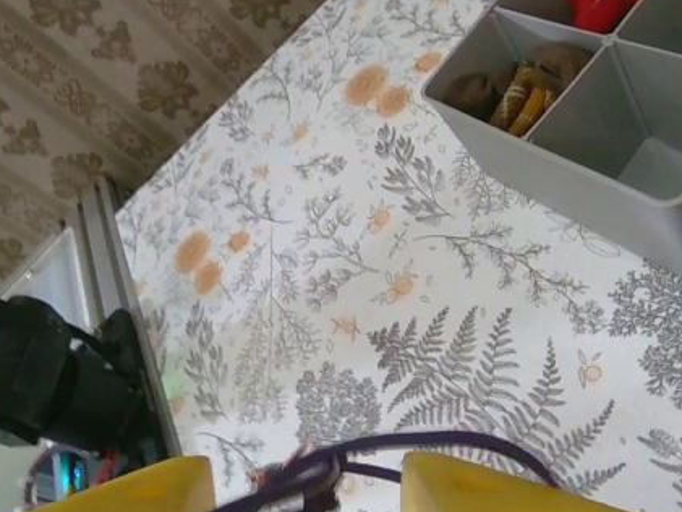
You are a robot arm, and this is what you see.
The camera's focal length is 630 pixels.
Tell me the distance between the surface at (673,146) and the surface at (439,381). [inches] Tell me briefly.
6.8 inches
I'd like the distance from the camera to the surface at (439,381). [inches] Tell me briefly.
Depth: 13.9 inches.
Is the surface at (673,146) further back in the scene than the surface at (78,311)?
no
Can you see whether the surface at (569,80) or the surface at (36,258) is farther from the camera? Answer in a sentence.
The surface at (36,258) sits farther back.
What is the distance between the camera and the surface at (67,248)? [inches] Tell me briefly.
About 26.4 inches.
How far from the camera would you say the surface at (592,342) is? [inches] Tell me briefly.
12.5 inches.
